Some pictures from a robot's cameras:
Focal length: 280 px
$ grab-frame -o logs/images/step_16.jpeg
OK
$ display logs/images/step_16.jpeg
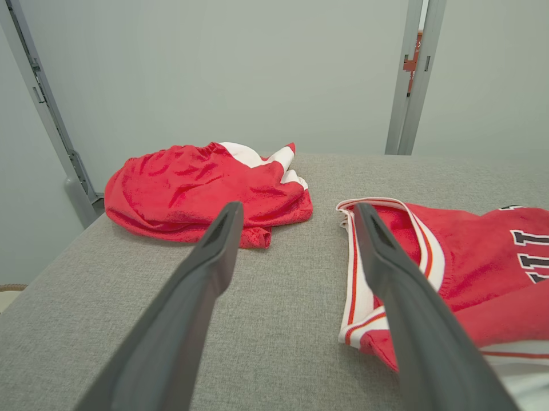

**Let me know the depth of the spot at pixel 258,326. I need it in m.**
0.215 m

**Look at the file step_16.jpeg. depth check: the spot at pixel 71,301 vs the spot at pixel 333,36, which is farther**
the spot at pixel 333,36

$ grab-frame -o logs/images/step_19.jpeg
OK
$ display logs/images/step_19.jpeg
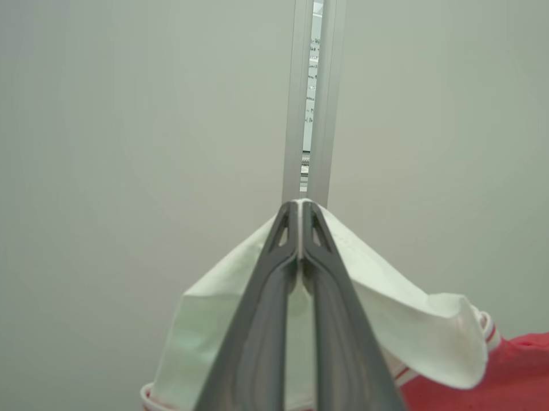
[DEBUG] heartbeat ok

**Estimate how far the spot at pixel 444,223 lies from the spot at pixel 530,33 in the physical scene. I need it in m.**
0.441 m

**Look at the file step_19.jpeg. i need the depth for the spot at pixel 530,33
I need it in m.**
0.520 m

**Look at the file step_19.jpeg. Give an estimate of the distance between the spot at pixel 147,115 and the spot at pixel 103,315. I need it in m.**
0.302 m

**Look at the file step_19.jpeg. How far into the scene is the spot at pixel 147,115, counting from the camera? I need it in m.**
0.397 m

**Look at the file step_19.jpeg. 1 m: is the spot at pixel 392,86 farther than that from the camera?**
no

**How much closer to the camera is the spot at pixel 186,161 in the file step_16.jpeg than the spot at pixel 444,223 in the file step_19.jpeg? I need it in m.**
0.168 m

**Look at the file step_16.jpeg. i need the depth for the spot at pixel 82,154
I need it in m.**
0.904 m

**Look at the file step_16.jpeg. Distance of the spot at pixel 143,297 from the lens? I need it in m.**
0.245 m

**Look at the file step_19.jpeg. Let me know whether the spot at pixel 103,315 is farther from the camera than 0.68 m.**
no

